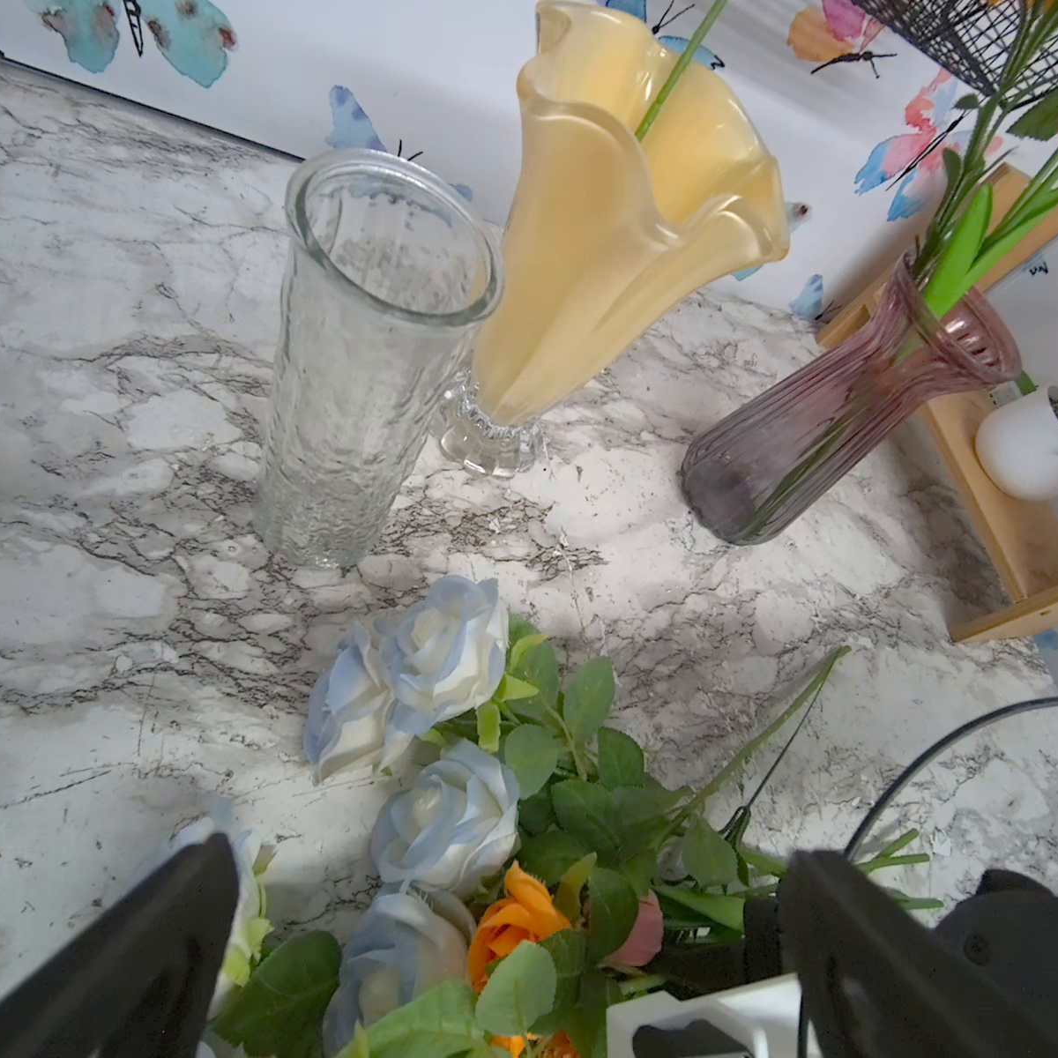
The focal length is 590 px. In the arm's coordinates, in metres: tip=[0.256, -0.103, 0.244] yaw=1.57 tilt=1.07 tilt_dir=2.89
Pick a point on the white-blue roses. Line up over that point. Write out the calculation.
White-blue roses: pixel (446, 649)
Spot straight below the gripper: (300, 905)
Offset right in the picture: about 0.033 m
Offset up in the picture: about 0.090 m
Picture right, in the arm's axes = (cos(yaw), sin(yaw)) = (cos(1.57), sin(1.57)) = (0.001, 1.000)
Picture up, in the arm's axes = (-sin(yaw), cos(yaw)) = (-1.000, 0.001)
Move = offset right * picture right + offset up * picture up = 0.033 * (0.001, 1.000) + 0.090 * (-1.000, 0.001) = (-0.090, 0.033) m
Target = tip + move = (0.256, -0.103) + (-0.090, 0.033) = (0.166, -0.070) m
Length of the move = sqrt((-0.090)^2 + 0.033^2) = 0.096 m
Already lined up (within 0.02 m)? 0.096 >= 0.02, so no
